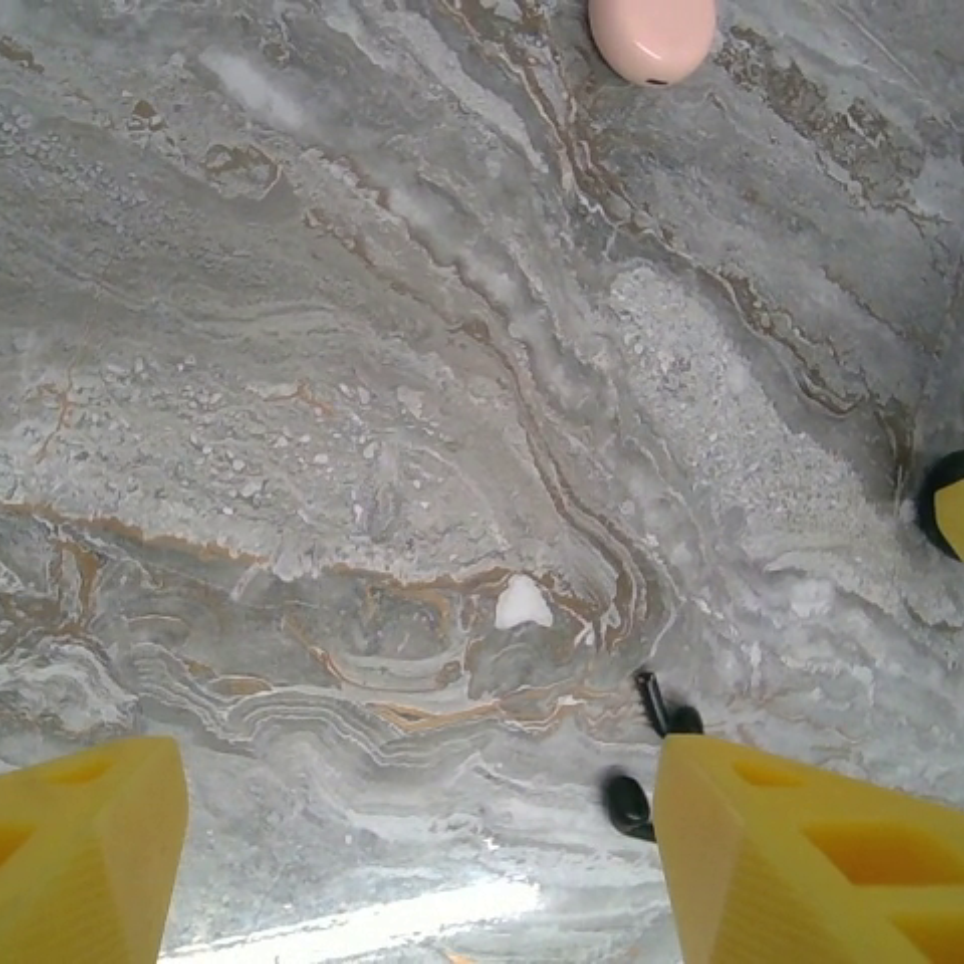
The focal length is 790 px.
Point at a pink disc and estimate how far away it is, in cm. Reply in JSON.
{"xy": [651, 31], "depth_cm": 27.2}
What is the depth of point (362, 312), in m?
0.243
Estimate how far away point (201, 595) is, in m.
0.220
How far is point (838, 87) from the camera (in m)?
0.335
